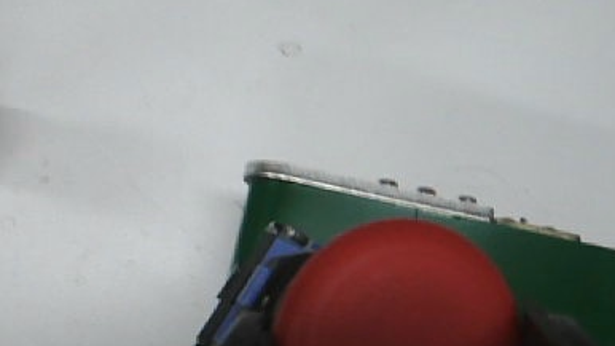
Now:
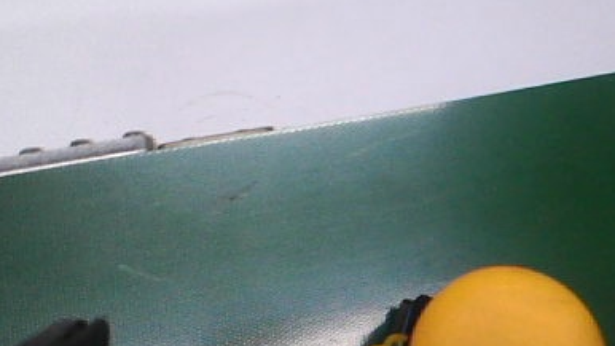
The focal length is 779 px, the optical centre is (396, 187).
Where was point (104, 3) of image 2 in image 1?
[415, 61]
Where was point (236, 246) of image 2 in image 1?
hidden
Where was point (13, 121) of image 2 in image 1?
[317, 130]
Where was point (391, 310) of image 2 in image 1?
out of view
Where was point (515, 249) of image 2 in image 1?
out of view
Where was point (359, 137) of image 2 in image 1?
out of view
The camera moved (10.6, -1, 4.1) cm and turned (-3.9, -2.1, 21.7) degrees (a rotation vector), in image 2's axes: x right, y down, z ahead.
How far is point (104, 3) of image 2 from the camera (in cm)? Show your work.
Same point in image 1: (415, 61)
Lens distortion: small
With the camera's turn undone = (415, 61) rotated by (3.9, 2.1, -21.7) degrees = (385, 4)
Shift in x = 385 - 104 = 281 px
Pixels from centre = 385 - 396 = -11 px
Depth = (focal length · move right - pixels from centre · move ahead) / shift = (779 · 10.6 - (-11) · 4.1) / 281 = (8257.4 - (-45.1)) / 281 = 8302.5 / 281 = 29.5 cm
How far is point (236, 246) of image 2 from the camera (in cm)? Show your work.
Same point in image 1: hidden, so can't triangulate
Depth by eye ≈ 21.6 cm
